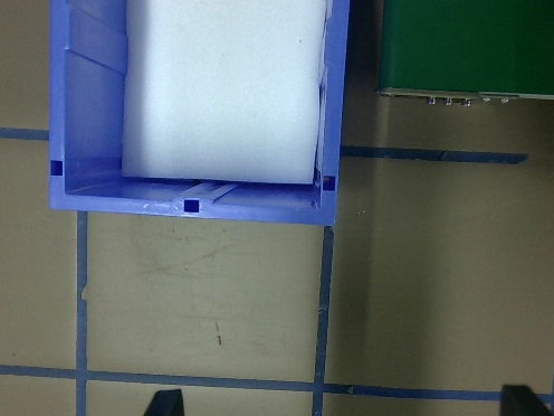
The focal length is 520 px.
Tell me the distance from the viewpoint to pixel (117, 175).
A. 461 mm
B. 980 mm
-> A.
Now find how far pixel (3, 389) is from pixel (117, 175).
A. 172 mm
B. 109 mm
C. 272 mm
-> C.
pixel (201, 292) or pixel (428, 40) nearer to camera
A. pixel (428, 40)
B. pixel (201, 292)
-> A.
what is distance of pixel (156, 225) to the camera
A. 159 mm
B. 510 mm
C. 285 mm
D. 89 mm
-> B.
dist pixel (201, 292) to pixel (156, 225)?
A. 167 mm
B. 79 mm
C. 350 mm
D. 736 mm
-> B.
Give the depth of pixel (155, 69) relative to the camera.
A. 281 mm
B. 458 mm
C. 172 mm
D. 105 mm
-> B.
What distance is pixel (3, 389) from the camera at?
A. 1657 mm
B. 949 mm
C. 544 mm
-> C.
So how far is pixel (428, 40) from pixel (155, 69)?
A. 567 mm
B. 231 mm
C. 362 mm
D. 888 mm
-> B.
